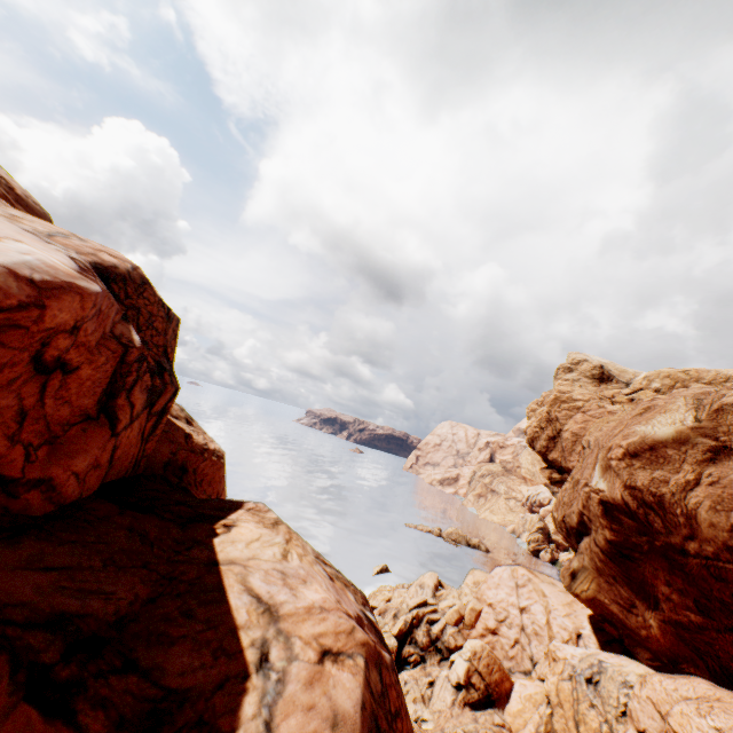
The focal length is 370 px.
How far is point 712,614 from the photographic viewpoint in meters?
17.7

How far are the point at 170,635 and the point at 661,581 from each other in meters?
23.3

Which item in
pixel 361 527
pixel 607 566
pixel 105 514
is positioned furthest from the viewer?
pixel 361 527

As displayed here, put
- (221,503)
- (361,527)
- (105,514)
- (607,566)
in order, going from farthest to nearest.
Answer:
(361,527) → (607,566) → (221,503) → (105,514)

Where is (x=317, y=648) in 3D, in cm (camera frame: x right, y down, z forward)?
(-109, 629, 817)

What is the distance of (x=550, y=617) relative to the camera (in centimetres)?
2812

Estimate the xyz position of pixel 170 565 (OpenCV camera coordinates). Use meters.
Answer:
(-4.83, 4.88, 9.01)

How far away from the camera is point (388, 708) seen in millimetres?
8320

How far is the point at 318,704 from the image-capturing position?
23.5 ft

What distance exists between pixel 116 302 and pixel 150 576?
8.29 meters

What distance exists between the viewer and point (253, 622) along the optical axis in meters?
8.22

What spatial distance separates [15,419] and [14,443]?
1.73 ft

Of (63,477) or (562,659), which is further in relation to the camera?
(562,659)

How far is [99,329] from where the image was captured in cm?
1009

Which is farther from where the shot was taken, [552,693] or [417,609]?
[417,609]

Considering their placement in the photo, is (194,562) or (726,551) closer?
(194,562)

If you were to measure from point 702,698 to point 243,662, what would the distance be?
2201cm

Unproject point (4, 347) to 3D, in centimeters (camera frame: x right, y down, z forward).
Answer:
(-699, -36, 706)

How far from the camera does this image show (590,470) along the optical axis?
75.0 ft

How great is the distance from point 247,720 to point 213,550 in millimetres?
4334

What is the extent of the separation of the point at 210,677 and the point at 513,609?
31.9m

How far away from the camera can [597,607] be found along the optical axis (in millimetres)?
22828

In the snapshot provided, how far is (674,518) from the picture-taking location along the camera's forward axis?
17.7 metres
